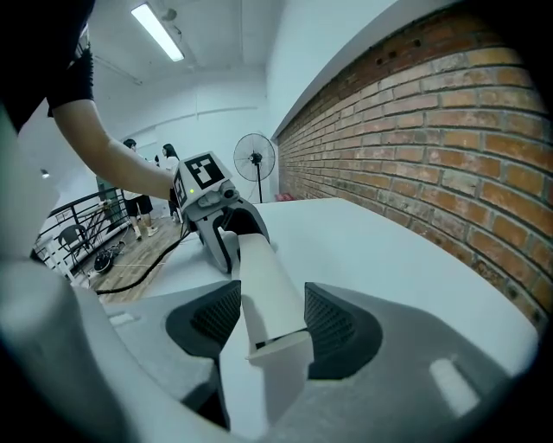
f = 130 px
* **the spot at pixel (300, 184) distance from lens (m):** 1.43
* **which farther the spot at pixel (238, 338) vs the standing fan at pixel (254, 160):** standing fan at pixel (254, 160)
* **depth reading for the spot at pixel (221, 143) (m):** 2.32
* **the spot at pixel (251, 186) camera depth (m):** 2.75
